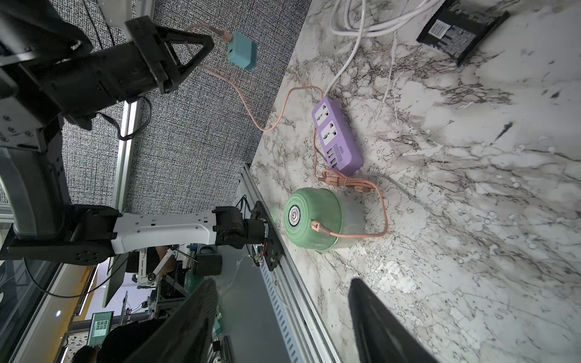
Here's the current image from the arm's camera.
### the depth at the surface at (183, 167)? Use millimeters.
around 753 mm

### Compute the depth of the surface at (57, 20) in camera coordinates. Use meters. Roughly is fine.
around 0.20 m

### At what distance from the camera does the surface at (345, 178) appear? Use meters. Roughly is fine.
around 0.34 m

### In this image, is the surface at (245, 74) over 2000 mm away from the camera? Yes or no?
no

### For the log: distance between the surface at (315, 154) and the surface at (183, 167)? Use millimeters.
around 536 mm

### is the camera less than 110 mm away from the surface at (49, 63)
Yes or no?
no

